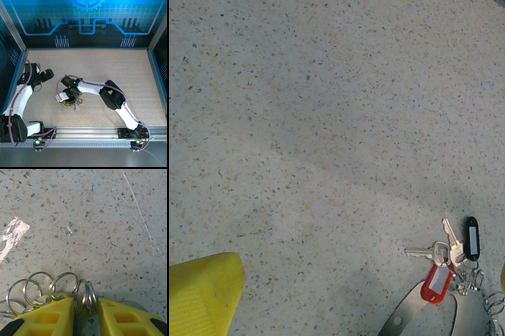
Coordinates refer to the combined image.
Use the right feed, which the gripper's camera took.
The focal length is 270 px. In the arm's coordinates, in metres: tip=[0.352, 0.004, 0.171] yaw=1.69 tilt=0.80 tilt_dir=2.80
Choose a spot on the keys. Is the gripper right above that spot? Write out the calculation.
Keys: at (447, 251)
Where the gripper would land: (297, 244)
Offset right in the picture ~ 0.158 m
Offset up in the picture ~ -0.011 m
Picture right, in the arm's axes = (cos(yaw), sin(yaw)) = (cos(1.69), sin(1.69)) = (-0.119, 0.993)
Picture up, in the arm's axes = (-sin(yaw), cos(yaw)) = (-0.993, -0.119)
Move = offset right * picture right + offset up * picture up = 0.158 * (-0.119, 0.993) + (-0.011) * (-0.993, -0.119) = (-0.008, 0.158) m
New position = tip + move = (0.352, 0.004) + (-0.008, 0.158) = (0.344, 0.162) m
Distance to move = sqrt((-0.008)**2 + 0.158**2) = 0.158 m
Lined up (within 0.02 m)? 0.158 >= 0.02, so no
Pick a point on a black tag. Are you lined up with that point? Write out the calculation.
Black tag: at (471, 237)
Where the gripper would land: (297, 244)
Offset right in the picture ~ 0.187 m
Offset up in the picture ~ 0.004 m
Picture right, in the arm's axes = (cos(yaw), sin(yaw)) = (cos(1.69), sin(1.69)) = (-0.119, 0.993)
Picture up, in the arm's axes = (-sin(yaw), cos(yaw)) = (-0.993, -0.119)
Move = offset right * picture right + offset up * picture up = 0.187 * (-0.119, 0.993) + 0.004 * (-0.993, -0.119) = (-0.026, 0.185) m
New position = tip + move = (0.352, 0.004) + (-0.026, 0.185) = (0.326, 0.189) m
Distance to move = sqrt((-0.026)**2 + 0.185**2) = 0.187 m
Lined up (within 0.02 m)? 0.187 >= 0.02, so no
